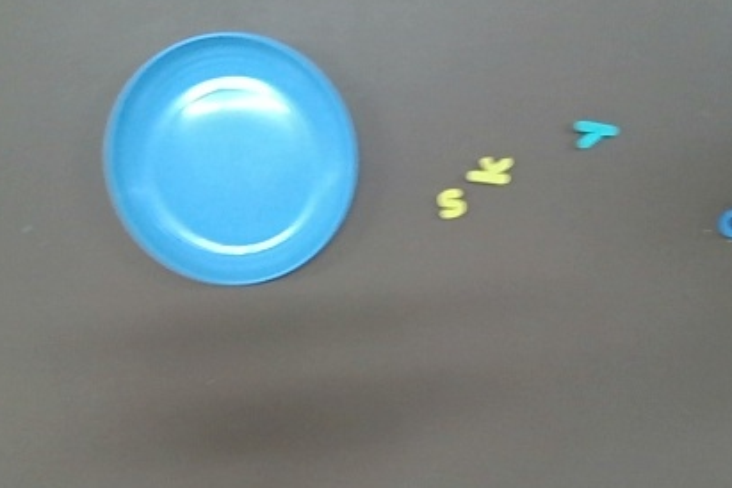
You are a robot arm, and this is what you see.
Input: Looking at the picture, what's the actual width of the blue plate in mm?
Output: 200 mm
